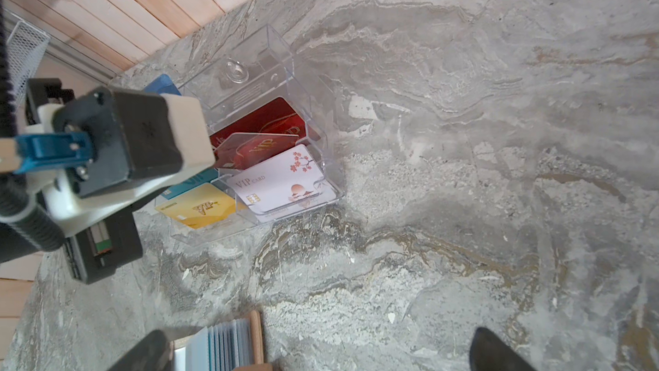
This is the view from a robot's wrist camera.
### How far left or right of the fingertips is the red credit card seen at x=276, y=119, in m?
0.030m left.

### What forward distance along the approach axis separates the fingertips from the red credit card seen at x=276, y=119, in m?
0.170m.

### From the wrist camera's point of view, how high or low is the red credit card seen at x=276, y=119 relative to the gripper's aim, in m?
0.011m up.

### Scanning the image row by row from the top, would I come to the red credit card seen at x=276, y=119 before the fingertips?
Yes.

